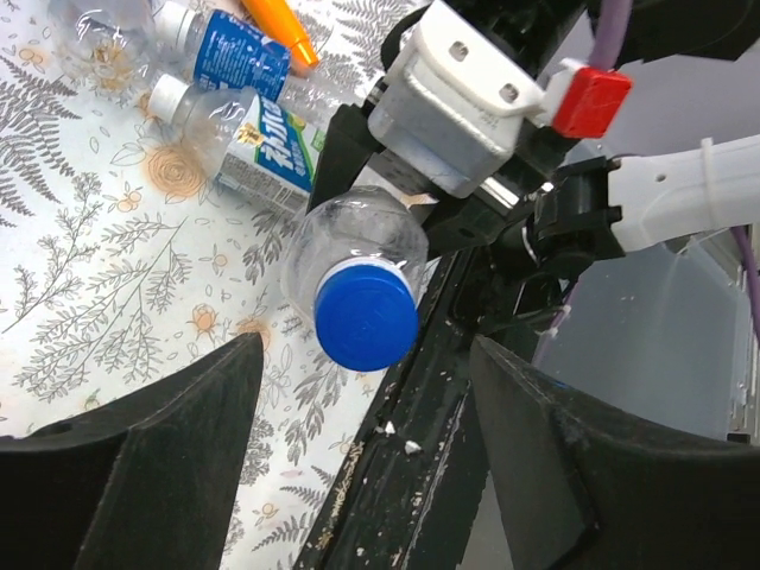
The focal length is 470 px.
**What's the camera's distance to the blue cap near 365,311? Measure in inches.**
5.1

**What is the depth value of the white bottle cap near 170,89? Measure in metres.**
0.323

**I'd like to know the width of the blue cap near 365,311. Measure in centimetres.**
2.9

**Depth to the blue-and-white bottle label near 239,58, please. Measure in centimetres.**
34.1

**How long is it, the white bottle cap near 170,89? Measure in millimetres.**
30

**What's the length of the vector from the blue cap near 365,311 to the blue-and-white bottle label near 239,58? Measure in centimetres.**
29.2

